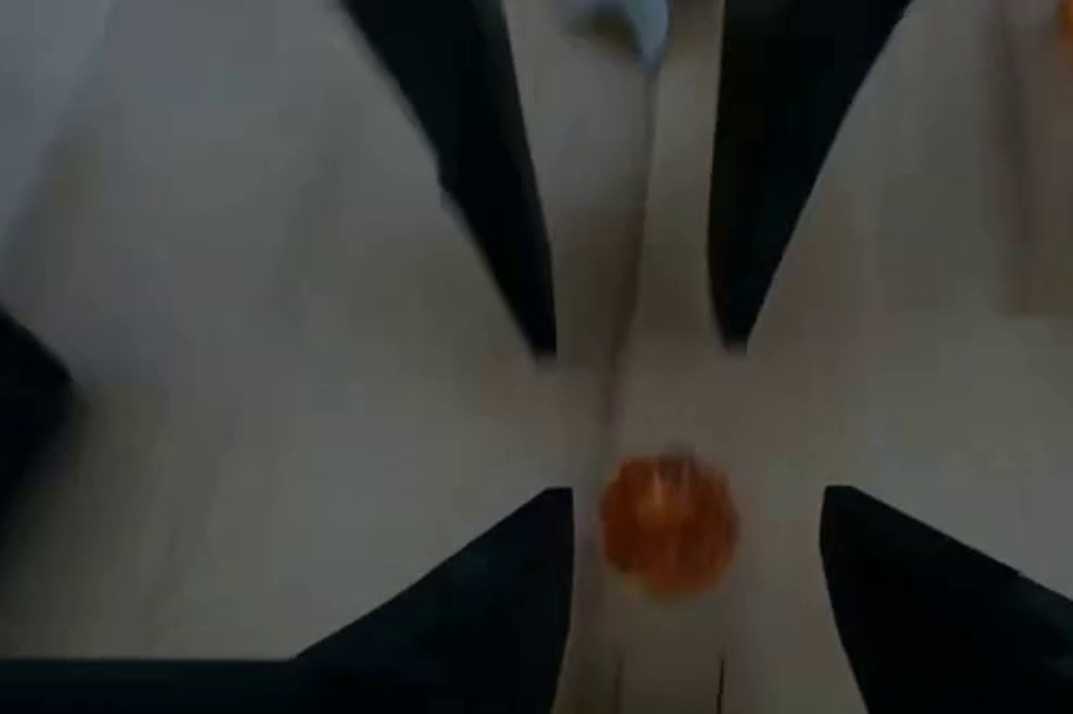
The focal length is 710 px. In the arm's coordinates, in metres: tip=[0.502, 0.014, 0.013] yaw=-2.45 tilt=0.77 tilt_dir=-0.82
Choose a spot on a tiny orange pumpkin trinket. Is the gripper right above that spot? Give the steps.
Tiny orange pumpkin trinket: pixel (665, 500)
Where the gripper would land: (702, 518)
Offset right in the picture ≈ -0.006 m
Offset up in the picture ≈ 0.002 m
Picture right, in the arm's axes = (cos(yaw), sin(yaw)) = (cos(-2.45), sin(-2.45)) = (-0.770, -0.638)
Picture up, in the arm's axes = (-sin(yaw), cos(yaw)) = (0.638, -0.770)
Move = offset right * picture right + offset up * picture up = -0.006 * (-0.770, -0.638) + 0.002 * (0.638, -0.770) = (0.006, 0.002) m
Target = tip + move = (0.502, 0.014) + (0.006, 0.002) = (0.508, 0.016) m
Length of the move = sqrt(0.006^2 + 0.002^2) = 0.006 m
Lined up (within 0.02 m)? 0.006 < 0.02, so yes
